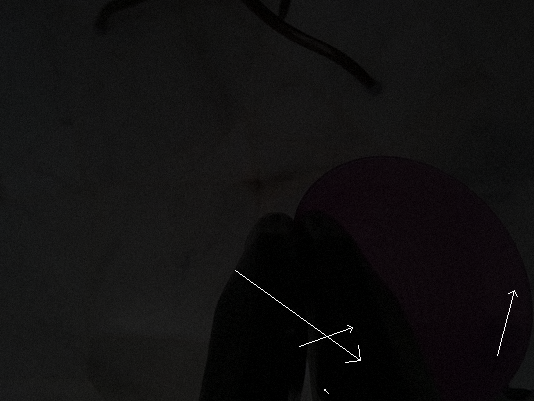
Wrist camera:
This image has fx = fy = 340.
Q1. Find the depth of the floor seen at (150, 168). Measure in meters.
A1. 0.743 meters.

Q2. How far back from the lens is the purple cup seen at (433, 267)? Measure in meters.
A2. 0.130 meters.

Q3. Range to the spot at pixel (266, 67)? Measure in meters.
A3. 0.729 meters.

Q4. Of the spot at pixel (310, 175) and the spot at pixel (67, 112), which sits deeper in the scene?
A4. The spot at pixel (67, 112).

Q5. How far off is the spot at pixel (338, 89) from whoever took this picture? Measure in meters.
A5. 0.696 meters.

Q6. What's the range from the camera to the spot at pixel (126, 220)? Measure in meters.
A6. 0.735 meters.

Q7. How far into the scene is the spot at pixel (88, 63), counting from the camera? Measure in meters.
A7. 0.808 meters.

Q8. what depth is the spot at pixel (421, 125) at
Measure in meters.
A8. 0.672 meters.

